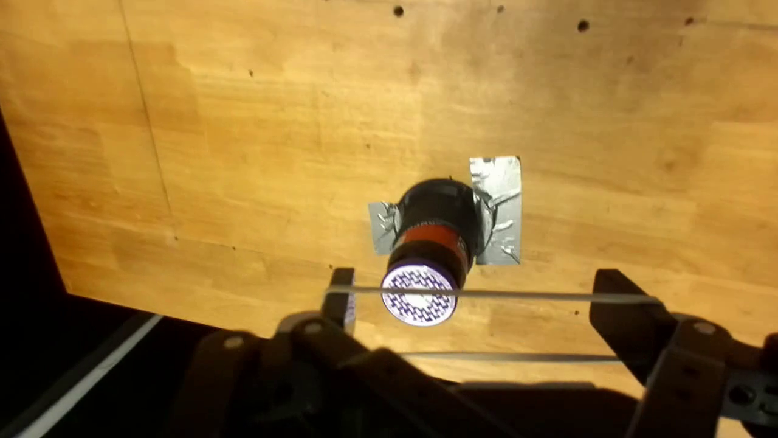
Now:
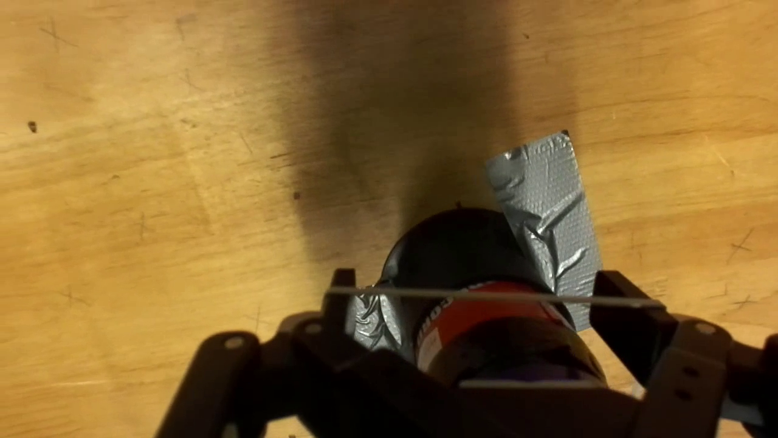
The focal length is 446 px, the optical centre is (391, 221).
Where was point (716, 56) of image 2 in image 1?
[613, 143]
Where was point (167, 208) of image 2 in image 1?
[303, 132]
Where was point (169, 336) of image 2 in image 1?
[285, 194]
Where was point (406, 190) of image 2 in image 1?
[425, 161]
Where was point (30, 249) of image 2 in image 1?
[232, 130]
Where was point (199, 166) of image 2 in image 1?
[324, 116]
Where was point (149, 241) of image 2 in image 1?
[289, 144]
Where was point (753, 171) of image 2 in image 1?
[619, 211]
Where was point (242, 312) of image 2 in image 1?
[324, 195]
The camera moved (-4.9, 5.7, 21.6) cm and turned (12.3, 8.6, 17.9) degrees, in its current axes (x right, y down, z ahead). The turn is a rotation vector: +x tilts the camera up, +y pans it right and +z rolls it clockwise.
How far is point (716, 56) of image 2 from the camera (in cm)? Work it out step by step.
In image 1: (613, 143)
Lens distortion: small
Without the rotation = (613, 143) rotated by (-12.3, -8.6, -17.9) degrees = (514, 191)
Disparity in x = 514 - 716 = -202 px
Pixels from centre = 514 - 391 = 123 px
Depth = (focal length * move right - pixels from centre * move ahead) / disparity = (446 * (-4.9) - 123 * 21.6) / (-202) = (-2185.4 - 2656.8) / (-202) = -4842.2 / (-202) = 24.0 cm
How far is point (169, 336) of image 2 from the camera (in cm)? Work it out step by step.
In image 1: (285, 194)
Lens distortion: small
Without the rotation = (285, 194) rotated by (-12.3, -8.6, -17.9) degrees = (221, 337)
Disparity in x = 221 - 169 = 52 px
Pixels from centre = 221 - 391 = -170 px
Depth = (focal length * move right - pixels from centre * move ahead) / disparity = (446 * (-4.9) - (-170) * 21.6) / 52 = (-2185.4 - (-3672)) / 52 = 1486.6 / 52 = 28.6 cm
